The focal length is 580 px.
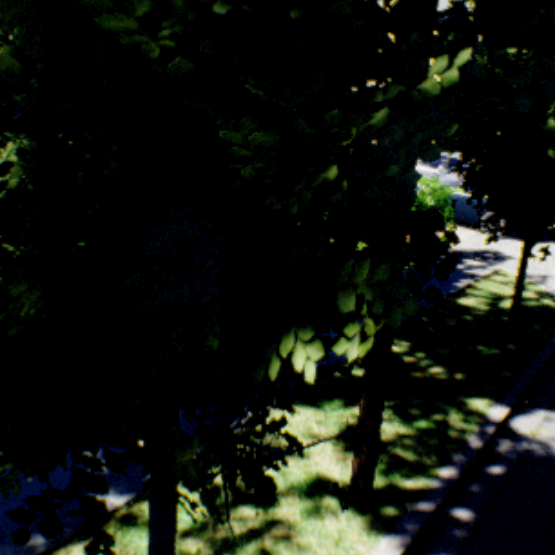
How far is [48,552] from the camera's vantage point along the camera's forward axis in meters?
4.99

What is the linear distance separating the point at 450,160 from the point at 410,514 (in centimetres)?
1631

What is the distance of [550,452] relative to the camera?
6.78m

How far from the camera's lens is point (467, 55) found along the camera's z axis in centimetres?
133

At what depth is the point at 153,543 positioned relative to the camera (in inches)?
137

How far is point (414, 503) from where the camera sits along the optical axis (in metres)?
5.71

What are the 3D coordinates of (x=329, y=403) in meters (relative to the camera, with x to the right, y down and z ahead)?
(0.65, 1.44, 7.21)

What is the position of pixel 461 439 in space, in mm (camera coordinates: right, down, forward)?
(2087, 1750, 6689)

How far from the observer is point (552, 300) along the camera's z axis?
1114 centimetres

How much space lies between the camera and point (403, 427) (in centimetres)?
685

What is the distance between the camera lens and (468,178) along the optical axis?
8.49 meters

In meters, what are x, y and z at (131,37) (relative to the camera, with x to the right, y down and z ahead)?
(-0.27, -0.46, 1.06)

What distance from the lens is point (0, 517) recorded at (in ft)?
17.4
